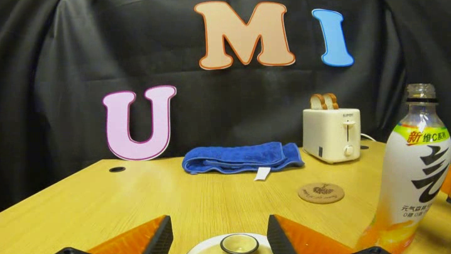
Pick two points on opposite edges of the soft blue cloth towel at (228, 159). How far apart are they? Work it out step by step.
Actual size ≈ 32.4 cm
Edge pixels: (183, 163), (299, 154)
Size in pixels = √((299 − 183)² + (163 − 154)²) = 116 px
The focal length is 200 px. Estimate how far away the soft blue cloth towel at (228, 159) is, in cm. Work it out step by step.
Distance = focal length × actual size / size in pixels = 200 × 32.4 / 116 = 55.9 cm
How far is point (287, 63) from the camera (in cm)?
63.7
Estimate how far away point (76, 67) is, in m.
0.615
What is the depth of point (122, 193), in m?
0.366
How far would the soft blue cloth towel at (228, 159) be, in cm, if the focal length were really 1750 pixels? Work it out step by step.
Distance = focal length × actual size / size in pixels = 1750 × 32.4 / 116 = 488.8 cm
